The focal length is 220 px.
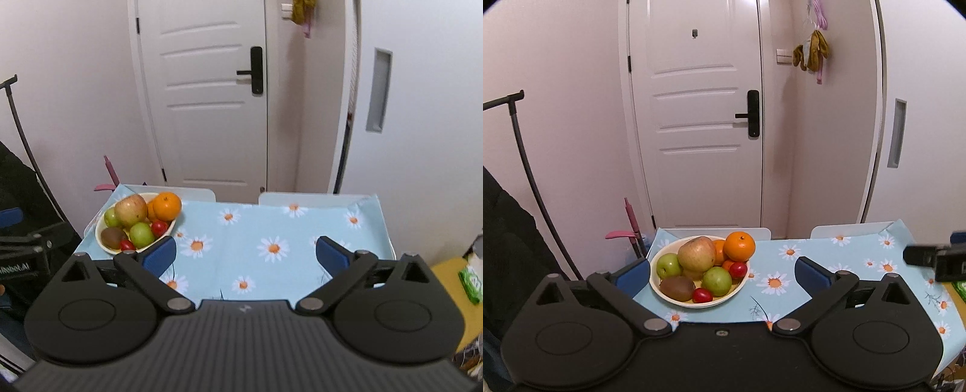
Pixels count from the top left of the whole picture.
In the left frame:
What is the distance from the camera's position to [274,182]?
1513 mm

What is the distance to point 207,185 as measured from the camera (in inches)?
63.17

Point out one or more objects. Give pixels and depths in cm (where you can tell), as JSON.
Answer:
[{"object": "light blue daisy cloth", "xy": [271, 229], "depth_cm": 46.0}, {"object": "green packet", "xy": [469, 282]}]

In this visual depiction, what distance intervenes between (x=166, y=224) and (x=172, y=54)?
1110 millimetres

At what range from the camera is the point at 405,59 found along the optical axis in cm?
33.7

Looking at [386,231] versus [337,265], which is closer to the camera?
[337,265]

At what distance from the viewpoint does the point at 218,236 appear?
1.474 feet

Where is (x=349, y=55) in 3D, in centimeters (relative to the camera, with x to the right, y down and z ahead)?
(21.5, -26.5, 36.7)

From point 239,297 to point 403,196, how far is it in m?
0.537

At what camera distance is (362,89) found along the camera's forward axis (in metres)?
0.404

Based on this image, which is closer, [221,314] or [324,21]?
[221,314]

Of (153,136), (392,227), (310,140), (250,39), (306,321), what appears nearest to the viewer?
(306,321)

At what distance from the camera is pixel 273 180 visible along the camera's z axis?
4.953 feet

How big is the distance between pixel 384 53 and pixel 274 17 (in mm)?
837

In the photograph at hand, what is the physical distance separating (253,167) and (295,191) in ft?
1.089

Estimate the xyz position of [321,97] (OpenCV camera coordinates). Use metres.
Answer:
(0.239, -0.271, 0.627)

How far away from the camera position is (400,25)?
0.293 meters

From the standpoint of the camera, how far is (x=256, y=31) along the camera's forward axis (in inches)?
38.54
